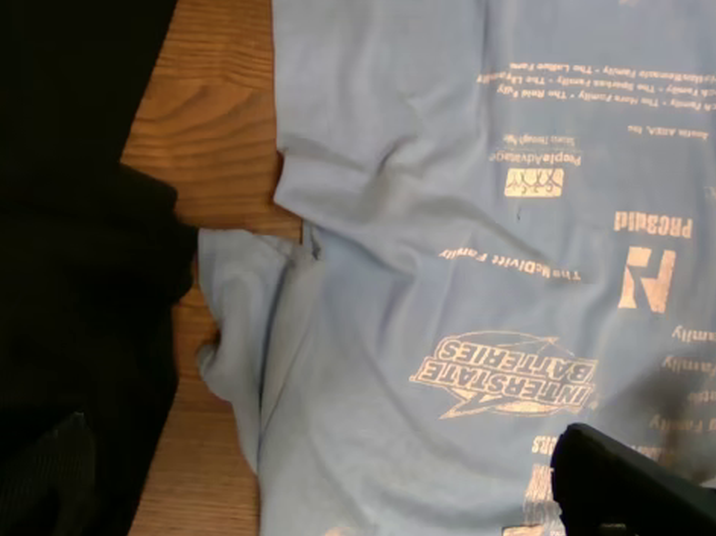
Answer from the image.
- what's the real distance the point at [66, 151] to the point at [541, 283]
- 0.302 metres.
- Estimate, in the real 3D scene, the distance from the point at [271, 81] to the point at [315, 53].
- 0.032 metres.
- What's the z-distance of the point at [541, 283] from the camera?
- 0.328 metres.
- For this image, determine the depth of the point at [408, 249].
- 0.315 metres.
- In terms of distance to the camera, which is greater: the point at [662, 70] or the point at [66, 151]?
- The point at [662, 70].
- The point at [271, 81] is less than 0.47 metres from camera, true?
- Yes.
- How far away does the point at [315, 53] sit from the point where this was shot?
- 0.300 metres.
